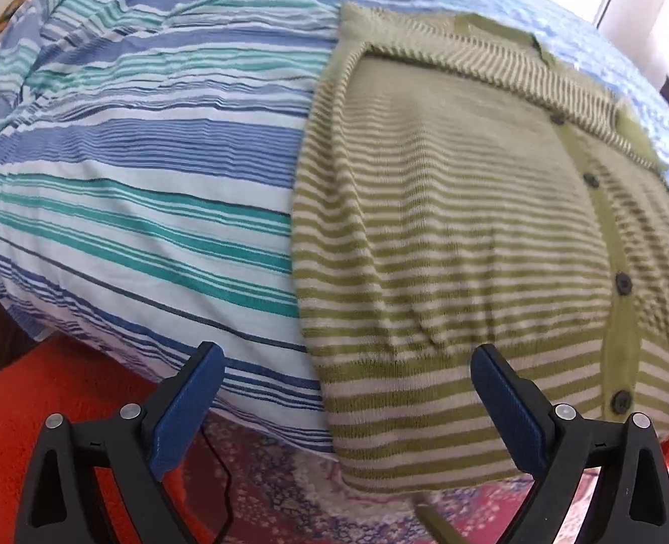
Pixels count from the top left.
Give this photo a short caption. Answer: Striped cardigan laid out on a bed
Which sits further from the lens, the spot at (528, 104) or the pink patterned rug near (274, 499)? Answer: The pink patterned rug near (274, 499) is more distant.
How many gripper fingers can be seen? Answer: Two
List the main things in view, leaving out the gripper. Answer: Striped cardigan, striped bedding, patterned rug, red cloth
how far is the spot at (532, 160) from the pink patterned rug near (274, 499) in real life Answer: Looks like 63.4 centimeters.
